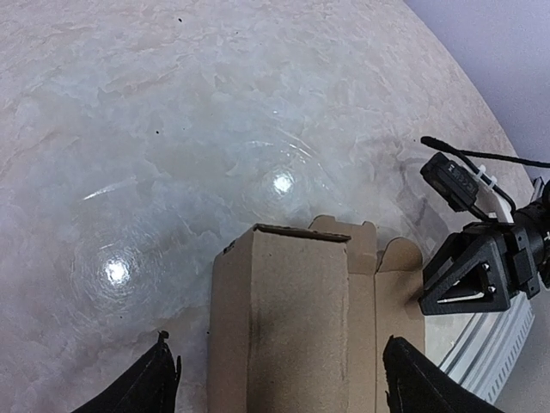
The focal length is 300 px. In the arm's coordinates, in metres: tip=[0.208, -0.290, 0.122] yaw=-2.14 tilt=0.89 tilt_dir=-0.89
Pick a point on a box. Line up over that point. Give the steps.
Box: pixel (306, 314)
Going straight down, the gripper lands at: (253, 350)
Error right in the image ≈ 0.024 m
Error up in the image ≈ 0.015 m
Image right, in the arm's axes = (cos(yaw), sin(yaw)) = (cos(-2.14), sin(-2.14)) = (-0.539, -0.842)
Image up, in the arm's axes = (-sin(yaw), cos(yaw)) = (0.842, -0.539)
Move = error right × image right + error up × image up = 0.024 × (-0.539, -0.842) + 0.015 × (0.842, -0.539) = (0.000, -0.028) m
Target = tip + move = (0.208, -0.290) + (0.000, -0.028) = (0.208, -0.318) m
Distance to move = √(0.000² + (-0.028)²) = 0.028 m
Lined up before the move (within 0.02 m)? 0.028 ≥ 0.02, so no
